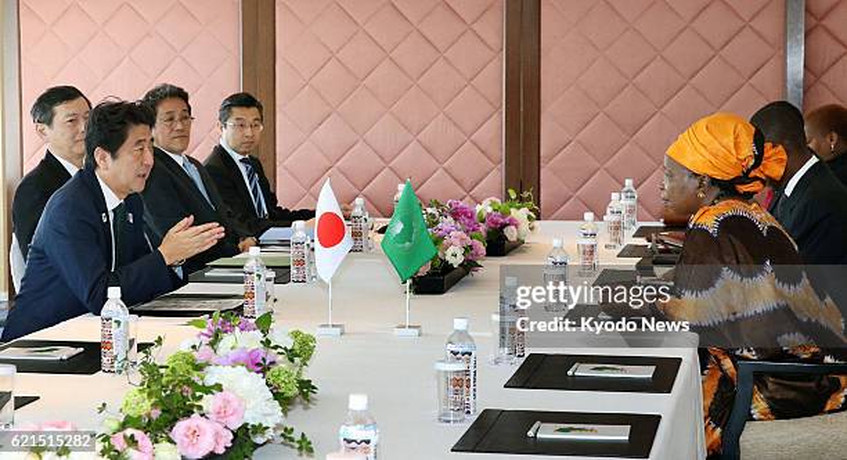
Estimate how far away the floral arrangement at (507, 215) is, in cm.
575.4
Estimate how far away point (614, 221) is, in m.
6.074
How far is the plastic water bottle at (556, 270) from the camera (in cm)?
469.5
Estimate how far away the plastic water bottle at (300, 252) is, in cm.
484.8
